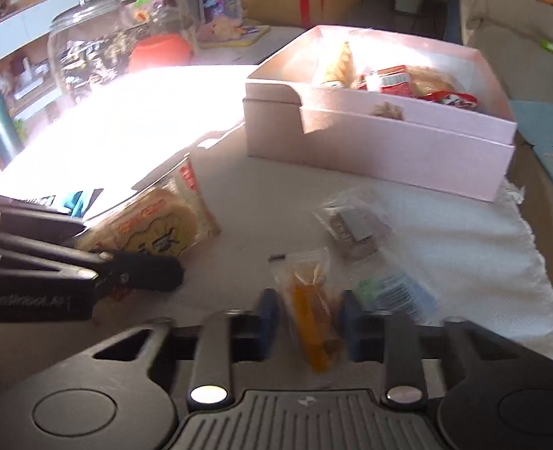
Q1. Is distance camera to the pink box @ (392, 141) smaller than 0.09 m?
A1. no

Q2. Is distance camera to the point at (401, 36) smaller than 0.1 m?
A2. no

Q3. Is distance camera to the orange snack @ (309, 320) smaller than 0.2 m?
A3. yes

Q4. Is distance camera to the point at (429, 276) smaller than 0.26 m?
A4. yes

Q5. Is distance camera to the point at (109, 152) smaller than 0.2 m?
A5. no

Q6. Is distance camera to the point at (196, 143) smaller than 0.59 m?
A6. yes

